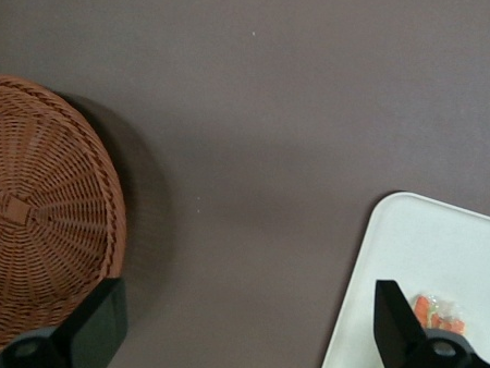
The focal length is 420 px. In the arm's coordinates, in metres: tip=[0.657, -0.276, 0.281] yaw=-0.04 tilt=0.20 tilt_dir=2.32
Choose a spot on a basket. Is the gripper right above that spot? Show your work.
Basket: at (28, 206)
Spot straight below the gripper: (310, 192)
Offset right in the picture ≈ -0.310 m
Offset up in the picture ≈ -0.014 m
Picture right, in the arm's axes = (cos(yaw), sin(yaw)) = (cos(-0.04), sin(-0.04)) = (0.999, -0.040)
Picture up, in the arm's axes = (-sin(yaw), cos(yaw)) = (0.040, 0.999)
Move = offset right × picture right + offset up × picture up = -0.310 × (0.999, -0.040) + (-0.014) × (0.040, 0.999) = (-0.310, -0.002) m
Target = tip + move = (0.657, -0.276) + (-0.310, -0.002) = (0.347, -0.278) m
Distance to move = √((-0.310)² + (-0.002)²) = 0.310 m
Lined up (within 0.02 m)? 0.310 ≥ 0.02, so no
